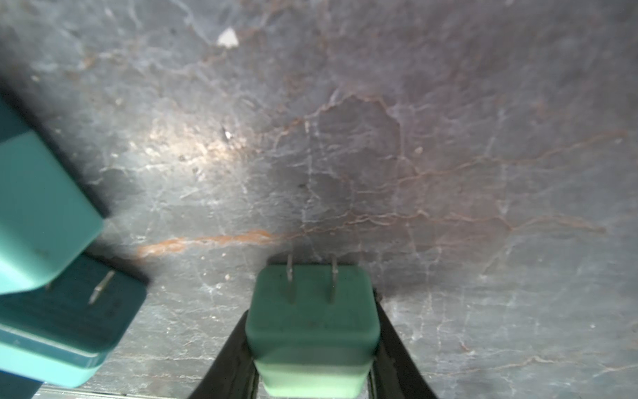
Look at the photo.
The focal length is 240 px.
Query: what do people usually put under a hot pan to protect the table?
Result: a trivet
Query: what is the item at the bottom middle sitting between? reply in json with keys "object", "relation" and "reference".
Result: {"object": "green plastic piece", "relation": "between", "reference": "dark gripper fingers"}
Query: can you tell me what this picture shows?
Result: it's a close-up from above of a few green plastic pieces and a dark gripper over a grey stone-like surface with pale and rusty veins.
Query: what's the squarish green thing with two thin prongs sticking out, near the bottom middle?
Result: it looks like a green plastic plug with two metal pins.
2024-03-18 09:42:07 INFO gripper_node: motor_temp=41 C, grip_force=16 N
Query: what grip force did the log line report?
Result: the log line reported a grip force of 16 n.
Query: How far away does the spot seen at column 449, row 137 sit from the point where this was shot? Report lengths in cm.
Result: 6.6
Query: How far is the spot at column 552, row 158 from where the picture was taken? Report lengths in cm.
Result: 6.9
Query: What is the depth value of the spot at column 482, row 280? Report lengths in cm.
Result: 9.7
